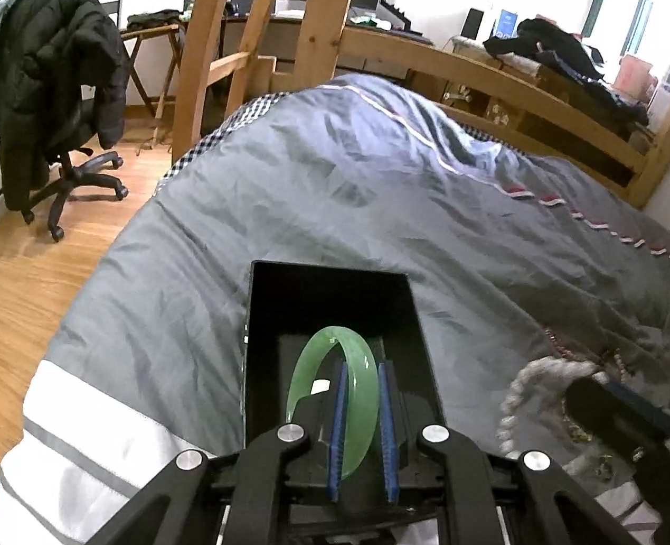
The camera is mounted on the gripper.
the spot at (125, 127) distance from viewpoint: 171 centimeters.
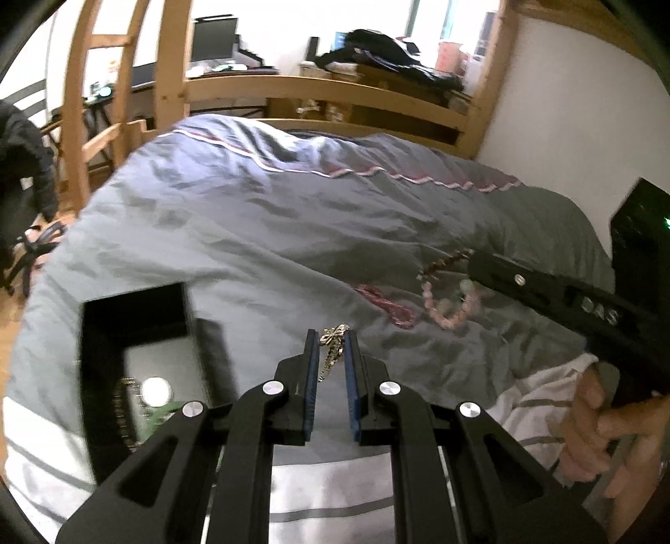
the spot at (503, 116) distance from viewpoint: 70 centimeters.
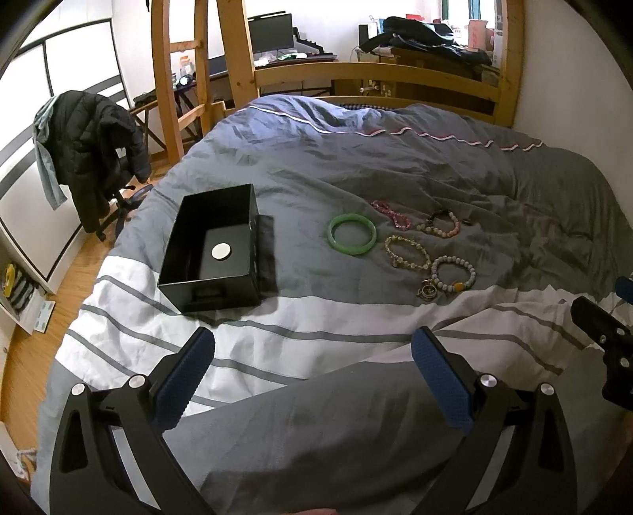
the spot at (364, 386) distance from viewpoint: 17 centimeters.
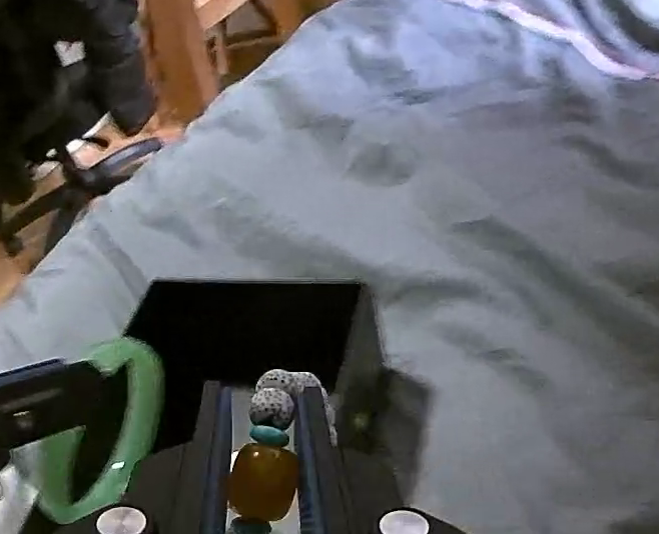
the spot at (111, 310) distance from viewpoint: 36 centimeters.
